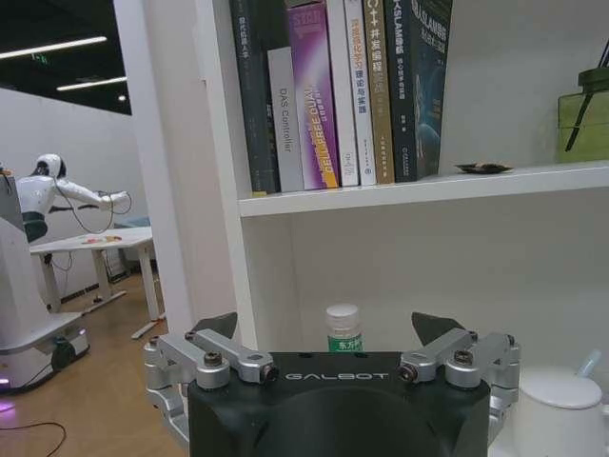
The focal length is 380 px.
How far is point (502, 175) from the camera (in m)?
0.35
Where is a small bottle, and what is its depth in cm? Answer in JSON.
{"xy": [341, 318], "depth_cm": 42.2}
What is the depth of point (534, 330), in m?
0.59
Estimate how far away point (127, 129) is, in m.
4.86
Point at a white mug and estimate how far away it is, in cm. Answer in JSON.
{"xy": [561, 414], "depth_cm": 38.9}
